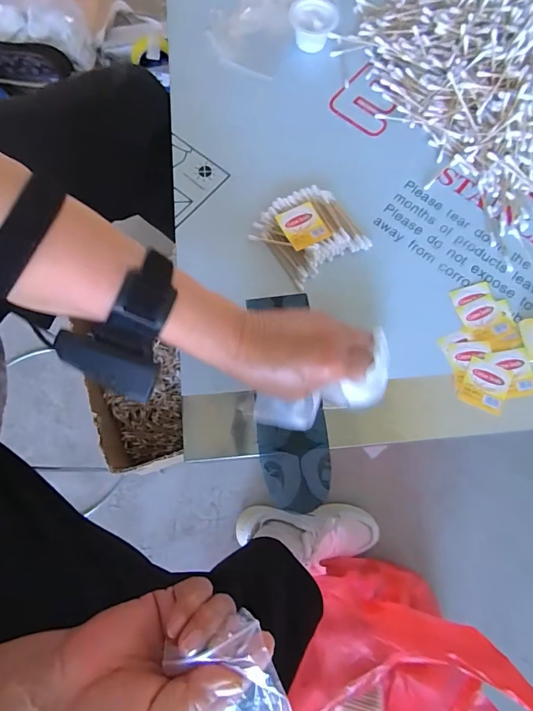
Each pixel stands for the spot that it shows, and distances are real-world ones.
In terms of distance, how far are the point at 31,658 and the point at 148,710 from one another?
7.7cm

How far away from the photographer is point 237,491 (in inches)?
30.62

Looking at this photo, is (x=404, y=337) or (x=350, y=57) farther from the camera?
(x=350, y=57)

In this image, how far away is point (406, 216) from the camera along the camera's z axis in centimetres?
41.0

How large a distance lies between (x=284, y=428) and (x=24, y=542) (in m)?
0.239

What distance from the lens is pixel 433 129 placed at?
16.69 inches

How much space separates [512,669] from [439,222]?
511mm

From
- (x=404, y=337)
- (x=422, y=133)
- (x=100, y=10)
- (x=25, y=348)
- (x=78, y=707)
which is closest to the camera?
(x=78, y=707)

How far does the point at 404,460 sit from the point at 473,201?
524mm

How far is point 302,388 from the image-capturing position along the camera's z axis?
12.06 inches

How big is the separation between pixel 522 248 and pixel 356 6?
0.353 metres

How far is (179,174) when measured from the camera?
16.43 inches

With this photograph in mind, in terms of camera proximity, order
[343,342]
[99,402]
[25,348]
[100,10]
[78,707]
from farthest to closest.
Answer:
[100,10] > [25,348] > [99,402] > [343,342] > [78,707]

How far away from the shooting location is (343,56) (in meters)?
0.458

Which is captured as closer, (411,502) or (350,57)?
(350,57)

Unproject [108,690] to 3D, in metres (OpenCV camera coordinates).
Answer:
(-0.088, 0.186, 0.221)

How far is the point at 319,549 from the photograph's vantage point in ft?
2.174

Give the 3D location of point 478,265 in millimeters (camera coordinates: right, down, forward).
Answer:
(210, -89, 395)

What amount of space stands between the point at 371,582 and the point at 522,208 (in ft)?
1.915

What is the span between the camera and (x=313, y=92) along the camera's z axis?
1.489 ft

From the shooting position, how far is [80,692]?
0.717 feet

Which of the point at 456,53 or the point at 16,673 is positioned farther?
the point at 456,53

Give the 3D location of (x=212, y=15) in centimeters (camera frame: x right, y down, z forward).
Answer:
(-6.3, -39.9, 46.7)
